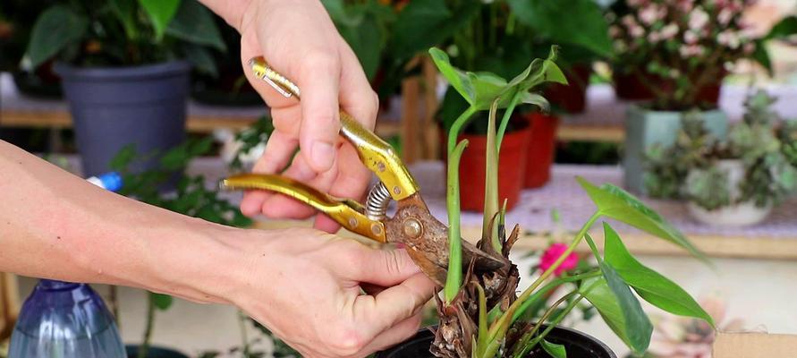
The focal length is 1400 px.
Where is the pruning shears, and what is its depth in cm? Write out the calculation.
Pixel: (377, 202)
Endpoints: (250, 65), (497, 267)
Size in the image = √((497 - 250)² + (267 - 65)²) = 319 px
Real size ≈ 23.1 cm
Distance = focal length × real size / size in the image = 1400 × 23.1 / 319 = 101.4 cm
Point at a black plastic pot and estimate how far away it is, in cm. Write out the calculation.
Pixel: (125, 111)
Endpoints: (73, 118), (186, 100)
Size in the image = √((186 - 73)² + (118 - 100)²) = 114 px
Real size ≈ 13.3 cm
Distance = focal length × real size / size in the image = 1400 × 13.3 / 114 = 163.3 cm
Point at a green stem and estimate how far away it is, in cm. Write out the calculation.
Pixel: (453, 225)
Endpoints: (450, 302), (461, 141)
Size in the image = √((461 - 450)² + (302 - 141)²) = 161 px
Real size ≈ 10.8 cm
Distance = focal length × real size / size in the image = 1400 × 10.8 / 161 = 93.9 cm
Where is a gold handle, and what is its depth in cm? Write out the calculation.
Pixel: (355, 137)
Endpoints: (253, 58), (416, 189)
Size in the image = √((416 - 253)² + (189 - 58)²) = 209 px
Real size ≈ 15.2 cm
Distance = focal length × real size / size in the image = 1400 × 15.2 / 209 = 101.8 cm
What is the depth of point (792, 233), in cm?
151.2
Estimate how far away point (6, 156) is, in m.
0.988
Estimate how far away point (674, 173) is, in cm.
156.4
